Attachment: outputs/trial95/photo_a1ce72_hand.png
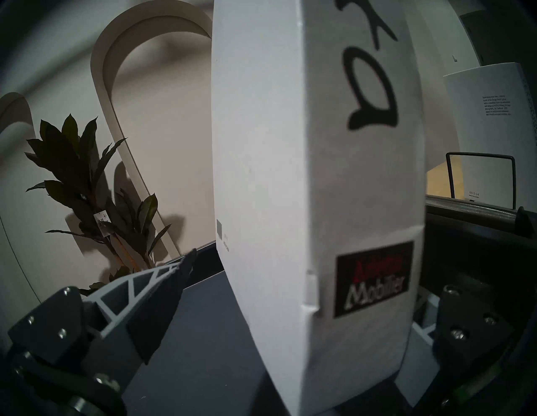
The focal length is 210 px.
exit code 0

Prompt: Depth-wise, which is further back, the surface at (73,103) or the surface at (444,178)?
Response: the surface at (73,103)

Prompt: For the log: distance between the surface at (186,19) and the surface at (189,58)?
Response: 31.6 centimetres

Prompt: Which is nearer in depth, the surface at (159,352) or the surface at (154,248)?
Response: the surface at (159,352)

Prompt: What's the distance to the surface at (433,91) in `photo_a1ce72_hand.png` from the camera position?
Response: 154.0 centimetres

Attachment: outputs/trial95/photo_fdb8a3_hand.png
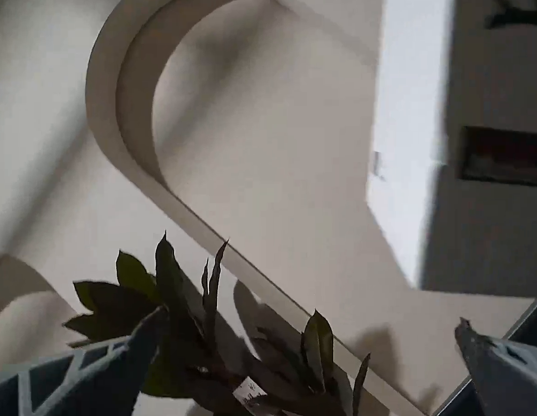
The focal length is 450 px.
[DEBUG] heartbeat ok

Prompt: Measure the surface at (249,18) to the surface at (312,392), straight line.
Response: 127.5 centimetres

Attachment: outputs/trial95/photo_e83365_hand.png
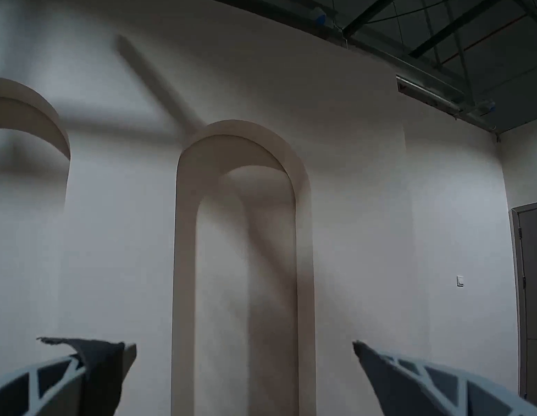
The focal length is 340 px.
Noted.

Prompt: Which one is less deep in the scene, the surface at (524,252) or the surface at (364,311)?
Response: the surface at (364,311)

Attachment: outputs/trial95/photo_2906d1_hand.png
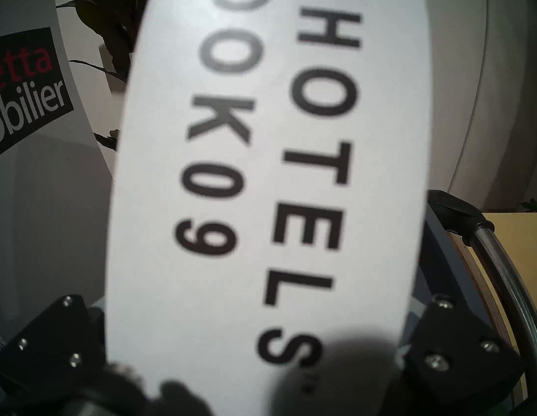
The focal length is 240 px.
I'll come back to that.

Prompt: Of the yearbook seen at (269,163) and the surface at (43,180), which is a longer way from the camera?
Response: the surface at (43,180)

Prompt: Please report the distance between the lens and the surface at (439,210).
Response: 22.8 centimetres

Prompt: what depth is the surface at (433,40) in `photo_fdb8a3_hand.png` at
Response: 11.4 centimetres

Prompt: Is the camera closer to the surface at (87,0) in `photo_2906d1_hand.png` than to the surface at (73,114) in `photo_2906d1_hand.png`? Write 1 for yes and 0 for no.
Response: 0

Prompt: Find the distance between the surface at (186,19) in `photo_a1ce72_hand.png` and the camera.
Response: 117.8 centimetres

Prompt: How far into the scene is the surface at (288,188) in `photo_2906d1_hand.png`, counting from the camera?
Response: 5.0 centimetres

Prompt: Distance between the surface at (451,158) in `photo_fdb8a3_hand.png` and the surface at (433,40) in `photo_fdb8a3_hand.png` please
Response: 3.3 centimetres

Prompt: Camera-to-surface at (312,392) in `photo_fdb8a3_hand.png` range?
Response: 124.9 centimetres

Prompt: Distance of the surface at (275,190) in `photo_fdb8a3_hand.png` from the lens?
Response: 155.4 centimetres

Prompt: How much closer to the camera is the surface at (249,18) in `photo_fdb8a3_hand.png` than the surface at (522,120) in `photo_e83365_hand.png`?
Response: 222.4 centimetres

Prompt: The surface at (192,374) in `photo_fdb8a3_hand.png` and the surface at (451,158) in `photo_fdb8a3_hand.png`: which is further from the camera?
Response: the surface at (192,374) in `photo_fdb8a3_hand.png`

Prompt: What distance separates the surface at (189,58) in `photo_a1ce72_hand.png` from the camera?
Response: 124.1 centimetres

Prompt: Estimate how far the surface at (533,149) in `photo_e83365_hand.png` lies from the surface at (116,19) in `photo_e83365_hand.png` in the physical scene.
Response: 381.0 centimetres

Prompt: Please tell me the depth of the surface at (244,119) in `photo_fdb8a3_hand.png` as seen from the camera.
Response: 158.8 centimetres

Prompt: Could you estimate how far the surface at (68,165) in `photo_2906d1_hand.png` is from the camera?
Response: 16.7 centimetres

